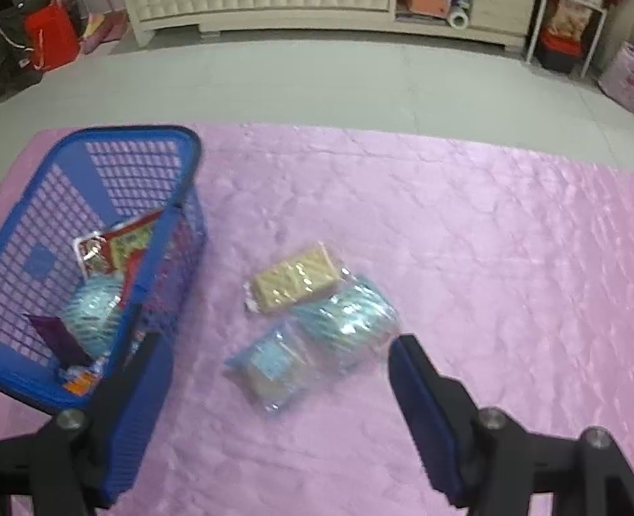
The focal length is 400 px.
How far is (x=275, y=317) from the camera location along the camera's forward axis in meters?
0.371

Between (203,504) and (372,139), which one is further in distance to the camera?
(372,139)

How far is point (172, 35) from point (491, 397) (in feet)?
6.073

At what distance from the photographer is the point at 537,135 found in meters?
1.151

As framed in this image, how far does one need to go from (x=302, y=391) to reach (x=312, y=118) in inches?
39.61

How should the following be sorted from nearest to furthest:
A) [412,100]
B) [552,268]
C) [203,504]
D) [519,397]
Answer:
[203,504]
[519,397]
[552,268]
[412,100]

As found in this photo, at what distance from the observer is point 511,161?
47.6 cm

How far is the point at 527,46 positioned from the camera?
1367 mm

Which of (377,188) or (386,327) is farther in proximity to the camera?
(377,188)

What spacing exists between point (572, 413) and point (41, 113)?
1880 millimetres

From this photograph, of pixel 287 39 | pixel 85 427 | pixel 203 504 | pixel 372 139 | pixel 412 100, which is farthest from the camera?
pixel 287 39

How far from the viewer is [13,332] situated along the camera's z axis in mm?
291

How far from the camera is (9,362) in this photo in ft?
0.896

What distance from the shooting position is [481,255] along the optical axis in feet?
1.331

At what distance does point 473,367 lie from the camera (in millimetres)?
343

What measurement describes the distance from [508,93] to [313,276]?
1296mm

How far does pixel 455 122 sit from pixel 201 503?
1228mm

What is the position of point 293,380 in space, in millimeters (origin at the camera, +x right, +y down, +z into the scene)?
(-19, 105, 329)

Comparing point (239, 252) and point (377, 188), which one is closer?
point (239, 252)

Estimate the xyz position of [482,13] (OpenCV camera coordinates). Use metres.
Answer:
(0.697, -0.961, 1.276)

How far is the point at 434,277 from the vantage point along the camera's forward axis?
394mm

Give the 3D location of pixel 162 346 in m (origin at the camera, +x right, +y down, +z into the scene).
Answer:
(-0.044, 0.026, 0.107)

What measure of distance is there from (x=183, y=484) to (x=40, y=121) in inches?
63.22
